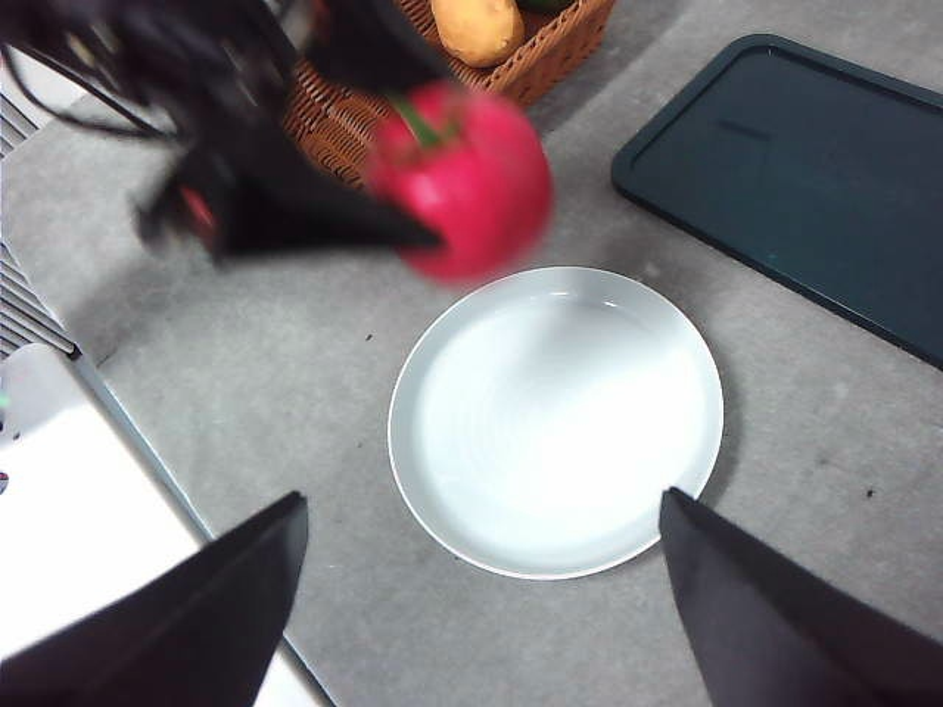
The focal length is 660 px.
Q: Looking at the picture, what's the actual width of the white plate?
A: 0.183 m
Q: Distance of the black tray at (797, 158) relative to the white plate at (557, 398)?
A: 0.215 m
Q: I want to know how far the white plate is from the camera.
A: 0.381 m
